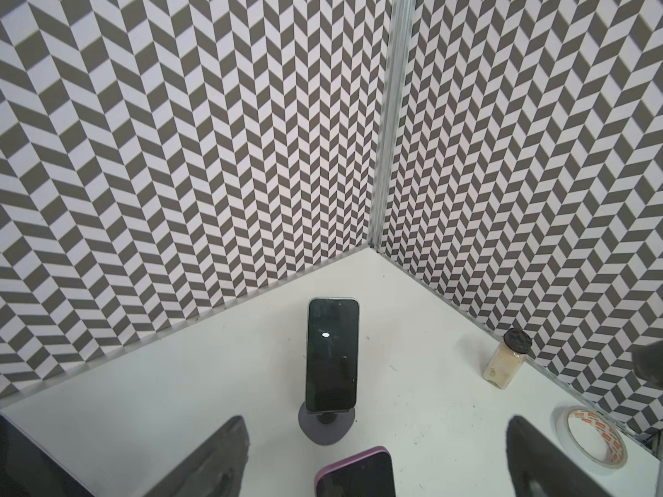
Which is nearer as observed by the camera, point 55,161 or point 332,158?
point 55,161

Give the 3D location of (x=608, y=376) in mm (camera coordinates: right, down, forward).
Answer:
(519, 222, 437)

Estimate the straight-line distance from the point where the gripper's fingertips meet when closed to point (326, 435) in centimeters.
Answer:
37.1

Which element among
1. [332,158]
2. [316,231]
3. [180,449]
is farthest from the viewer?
[316,231]

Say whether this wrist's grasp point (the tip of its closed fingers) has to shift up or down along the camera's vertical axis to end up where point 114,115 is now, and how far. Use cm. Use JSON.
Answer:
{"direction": "up", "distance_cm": 21.4}

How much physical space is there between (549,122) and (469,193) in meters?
0.178

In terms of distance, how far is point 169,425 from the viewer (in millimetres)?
420

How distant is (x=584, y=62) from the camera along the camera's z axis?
15.28 inches

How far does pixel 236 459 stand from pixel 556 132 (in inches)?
23.10

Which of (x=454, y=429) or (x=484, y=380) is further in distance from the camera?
(x=484, y=380)

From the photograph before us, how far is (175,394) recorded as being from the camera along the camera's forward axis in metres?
0.457

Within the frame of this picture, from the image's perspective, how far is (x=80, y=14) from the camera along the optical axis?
36.8 cm

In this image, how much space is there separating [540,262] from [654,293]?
166 mm

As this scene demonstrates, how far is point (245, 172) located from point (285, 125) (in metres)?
0.112

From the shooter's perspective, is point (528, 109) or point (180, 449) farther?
point (528, 109)

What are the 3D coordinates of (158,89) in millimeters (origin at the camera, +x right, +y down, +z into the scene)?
(-227, -196, 431)

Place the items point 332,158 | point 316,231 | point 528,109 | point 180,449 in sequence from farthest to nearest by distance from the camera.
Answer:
point 316,231
point 332,158
point 528,109
point 180,449

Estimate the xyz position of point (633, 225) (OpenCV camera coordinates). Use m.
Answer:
(0.468, -0.038, 0.374)

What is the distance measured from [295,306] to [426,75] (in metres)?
0.540

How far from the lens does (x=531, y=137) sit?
0.464 meters

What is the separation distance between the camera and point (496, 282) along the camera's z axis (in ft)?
1.895

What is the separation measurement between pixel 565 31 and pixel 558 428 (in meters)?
0.584

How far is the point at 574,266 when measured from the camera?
0.449 m

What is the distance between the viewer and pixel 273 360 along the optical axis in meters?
0.503

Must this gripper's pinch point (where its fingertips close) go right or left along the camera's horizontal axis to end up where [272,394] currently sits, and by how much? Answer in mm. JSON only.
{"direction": "left", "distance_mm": 107}

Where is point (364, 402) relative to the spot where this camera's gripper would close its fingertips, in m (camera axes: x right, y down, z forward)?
(0.042, 0.180, 0.349)

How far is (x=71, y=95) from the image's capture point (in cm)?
39.1
